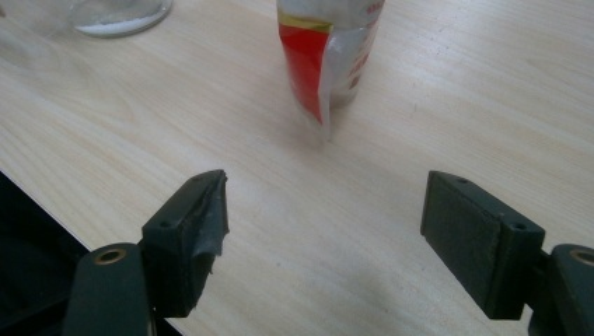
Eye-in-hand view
Is the pouch @ [329, 48] further away from the camera than the point at [472, 83]? Yes or no?
Answer: no
Under 0.07 meters from the camera, the point at [93, 140]? Yes or no?
Answer: no
How far into the scene is the point at [112, 210], counting from the camera, in metres? Round it.
Answer: 0.15
closest to cam between the point at [146, 262] and the point at [287, 114]?
Answer: point at [146, 262]
How far is the point at [521, 16] from me, looking through this camera, in metres? Round it.
Answer: 0.24
